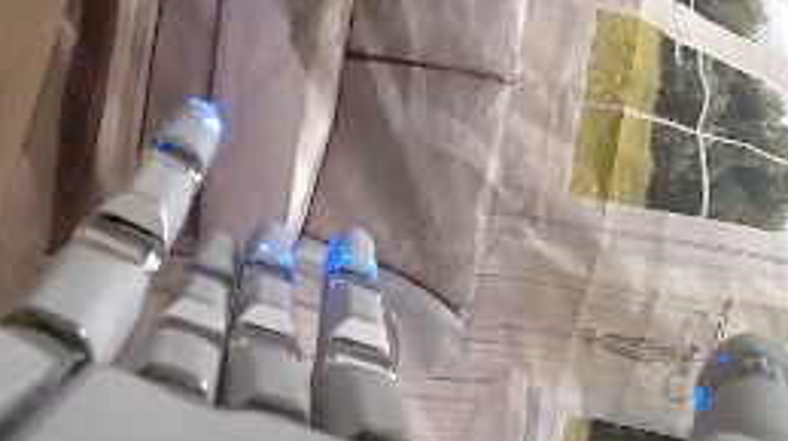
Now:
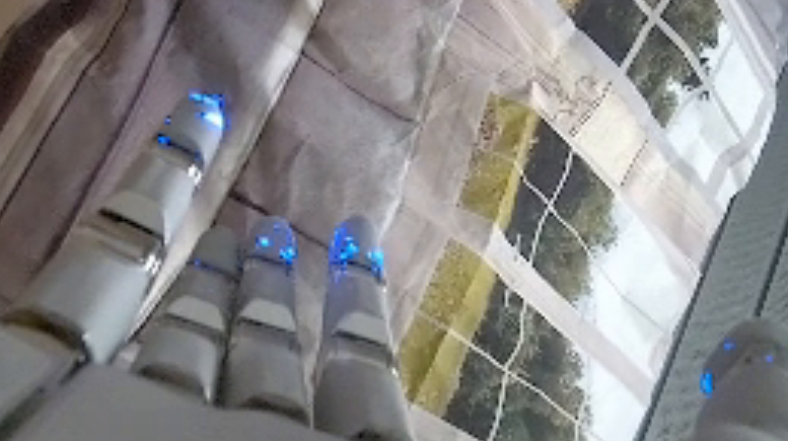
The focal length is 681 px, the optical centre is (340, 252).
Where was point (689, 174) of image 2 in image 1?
out of view
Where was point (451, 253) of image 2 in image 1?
[603, 25]
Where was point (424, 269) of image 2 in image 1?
[577, 54]
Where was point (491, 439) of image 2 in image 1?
[705, 210]
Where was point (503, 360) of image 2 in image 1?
[693, 123]
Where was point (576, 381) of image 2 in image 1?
[781, 120]
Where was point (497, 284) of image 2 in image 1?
[664, 42]
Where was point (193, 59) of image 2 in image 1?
out of view
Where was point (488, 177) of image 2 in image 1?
out of view
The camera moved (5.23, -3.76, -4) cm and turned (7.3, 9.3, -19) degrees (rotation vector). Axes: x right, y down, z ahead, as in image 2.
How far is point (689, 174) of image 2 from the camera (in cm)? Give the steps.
In image 1: out of view, so can't triangulate
Estimated depth ≈ 95.9 cm
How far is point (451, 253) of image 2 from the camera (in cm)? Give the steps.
In image 1: (603, 25)
Lens distortion: small, but non-square pixels can throw off triangulation
Estimated depth ≈ 66.7 cm
